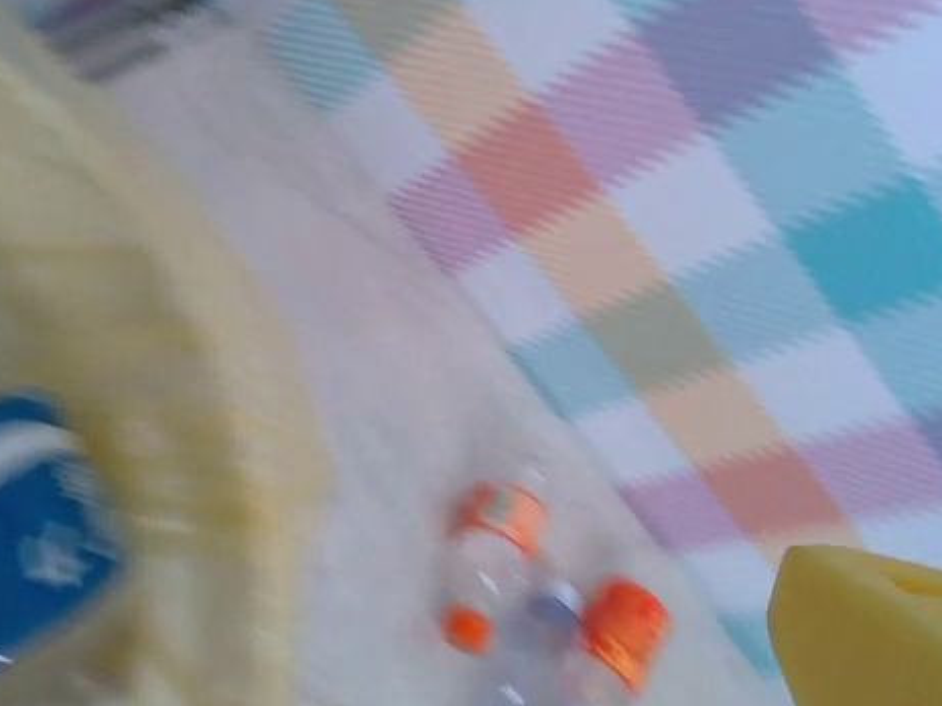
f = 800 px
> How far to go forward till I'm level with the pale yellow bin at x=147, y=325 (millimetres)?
93 millimetres
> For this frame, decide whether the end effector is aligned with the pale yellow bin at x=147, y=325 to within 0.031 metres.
No
